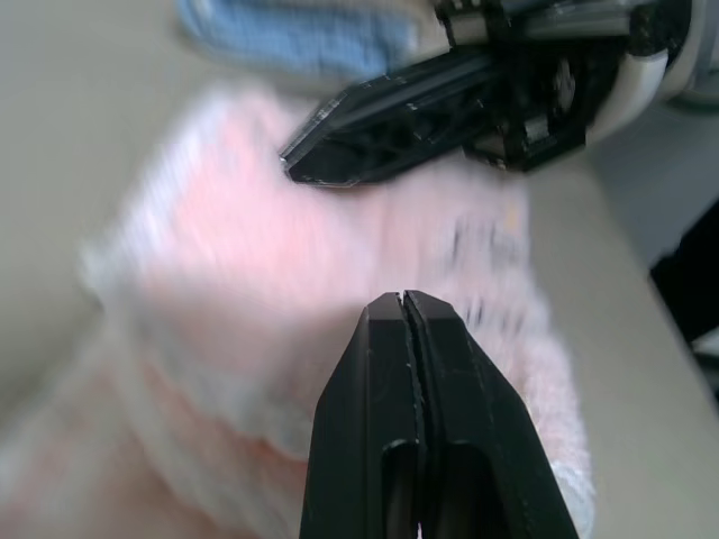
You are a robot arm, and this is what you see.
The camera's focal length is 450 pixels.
**Question:** Please estimate how far the surface at x=663, y=23 lies from the surface at x=521, y=104. Use mm. Digits only.
**Answer:** 42

**Question:** Please compare the surface at x=521, y=104 and the surface at x=421, y=38 and say which is nearer to the camera.
**Answer:** surface at x=521, y=104

**Question:** Report the depth value at the surface at x=663, y=23. Use mm. Digits only.
**Answer:** 124

**Question:** Along the viewing direction, how far away is the surface at x=289, y=318 in mm? Digits only.
**Answer:** 105

**Question:** How far is the surface at x=289, y=318 away from the surface at x=421, y=38 in mm? Digits only.
**Answer:** 239

**Question:** depth from camera for the surface at x=662, y=35
Use mm. Digits only.
**Answer:** 125

**Question:** distance camera the surface at x=120, y=471
Use mm. Digits only.
**Answer:** 101

**Question:** I need the actual distance from the surface at x=662, y=35 to the surface at x=337, y=378, not the on-screen one. Use mm. Digits only.
**Answer:** 135

